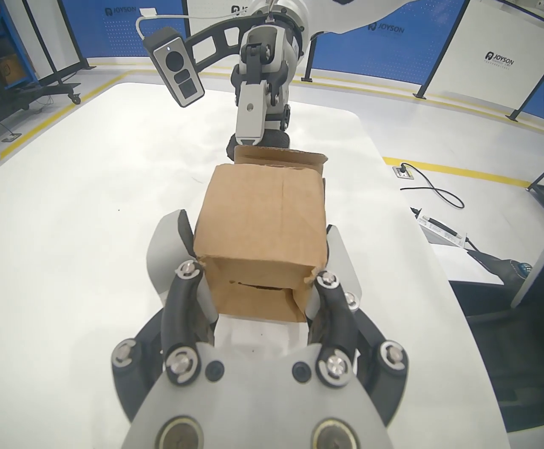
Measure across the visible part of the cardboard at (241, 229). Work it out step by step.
Actual size ≈ 6.6 cm
Opposite edges: (196, 225), (326, 239)
Size in pixels = √((326 - 196)² + (239 - 225)²) = 131 px
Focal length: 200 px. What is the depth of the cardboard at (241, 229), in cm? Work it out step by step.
Distance = focal length · actual size / size in pixels = 200 · 6.6 / 131 = 10.1 cm
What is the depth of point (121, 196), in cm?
24.4
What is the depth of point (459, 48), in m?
2.05
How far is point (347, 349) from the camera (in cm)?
6.5
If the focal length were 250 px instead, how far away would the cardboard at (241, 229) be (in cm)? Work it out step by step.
Distance = focal length · actual size / size in pixels = 250 · 6.6 / 131 = 12.6 cm
